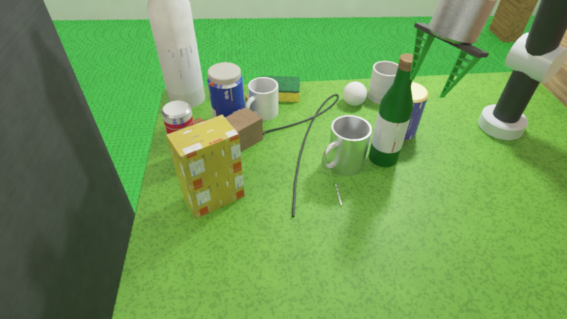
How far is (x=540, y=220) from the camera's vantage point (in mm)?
680

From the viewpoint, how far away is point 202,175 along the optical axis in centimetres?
61.9

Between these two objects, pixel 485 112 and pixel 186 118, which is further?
pixel 485 112

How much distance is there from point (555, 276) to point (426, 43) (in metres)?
0.42

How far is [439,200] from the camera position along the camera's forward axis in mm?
711

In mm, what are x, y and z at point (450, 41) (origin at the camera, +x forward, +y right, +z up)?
(484, 213, 151)

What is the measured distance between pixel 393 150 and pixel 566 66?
0.55 meters

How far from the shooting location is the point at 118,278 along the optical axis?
113.1 cm

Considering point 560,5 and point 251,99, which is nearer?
point 560,5

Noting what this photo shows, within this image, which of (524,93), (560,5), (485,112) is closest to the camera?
(560,5)

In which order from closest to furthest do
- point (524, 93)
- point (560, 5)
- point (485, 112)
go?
point (560, 5), point (524, 93), point (485, 112)

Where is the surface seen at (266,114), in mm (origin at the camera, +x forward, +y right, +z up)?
(870, -39, 103)

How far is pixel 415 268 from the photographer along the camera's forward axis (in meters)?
0.61

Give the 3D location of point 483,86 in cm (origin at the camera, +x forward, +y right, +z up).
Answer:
(99.2, 52.4, 19.2)

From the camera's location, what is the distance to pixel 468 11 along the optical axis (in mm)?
458

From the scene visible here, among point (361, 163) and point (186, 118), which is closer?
point (186, 118)

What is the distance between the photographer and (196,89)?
892mm

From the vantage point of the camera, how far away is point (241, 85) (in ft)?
2.58

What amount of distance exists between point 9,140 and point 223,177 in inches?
15.13

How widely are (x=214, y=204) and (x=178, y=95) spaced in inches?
13.02

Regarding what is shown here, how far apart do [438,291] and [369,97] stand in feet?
1.67

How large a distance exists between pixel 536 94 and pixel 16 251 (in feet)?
3.94

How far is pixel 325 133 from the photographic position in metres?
0.85
